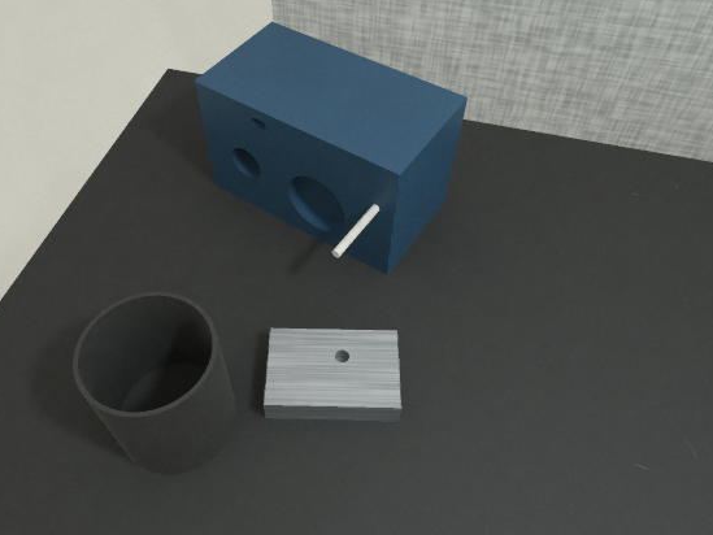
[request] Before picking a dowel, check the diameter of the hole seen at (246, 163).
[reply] roughly 22 mm
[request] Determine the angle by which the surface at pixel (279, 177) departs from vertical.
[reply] roughly 0°
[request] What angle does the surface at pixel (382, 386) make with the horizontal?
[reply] roughly 0°
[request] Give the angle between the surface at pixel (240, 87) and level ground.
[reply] roughly 0°
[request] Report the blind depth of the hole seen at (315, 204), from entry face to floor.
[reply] roughly 9 mm
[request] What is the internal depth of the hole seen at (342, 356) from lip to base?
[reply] roughly 8 mm
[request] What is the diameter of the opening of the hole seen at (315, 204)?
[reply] roughly 41 mm
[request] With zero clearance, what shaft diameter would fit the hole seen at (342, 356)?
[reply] roughly 7 mm
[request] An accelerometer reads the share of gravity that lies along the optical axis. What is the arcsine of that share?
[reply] roughly 52°
